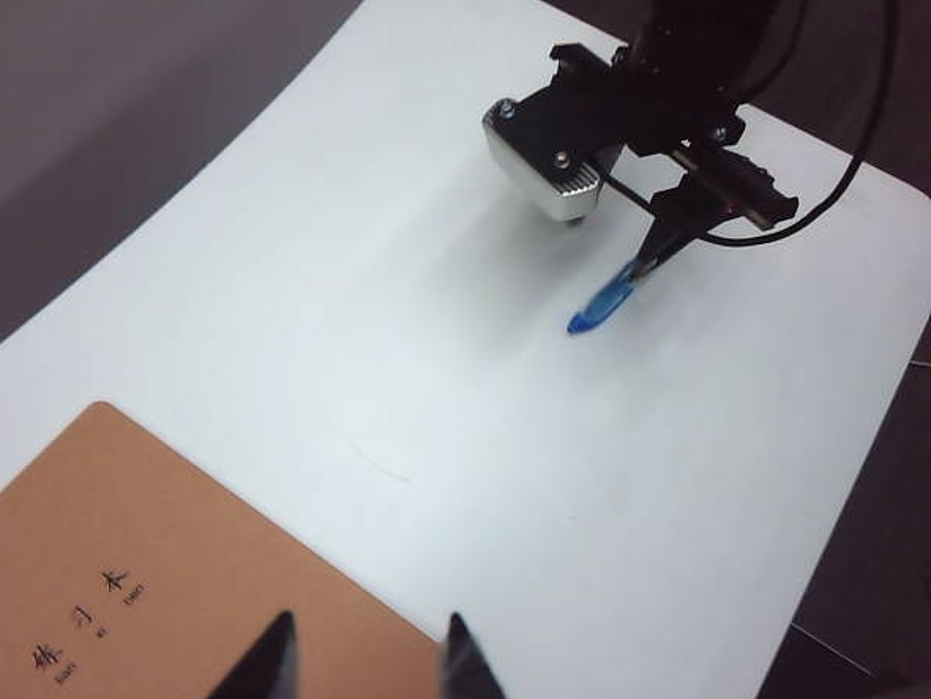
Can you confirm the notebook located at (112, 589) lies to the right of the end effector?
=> No
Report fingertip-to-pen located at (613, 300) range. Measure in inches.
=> 14.6 inches
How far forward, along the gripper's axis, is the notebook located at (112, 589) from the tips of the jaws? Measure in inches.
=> 7.4 inches
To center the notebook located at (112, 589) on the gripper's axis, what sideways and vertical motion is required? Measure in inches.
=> 6.1 inches left, 7.7 inches down
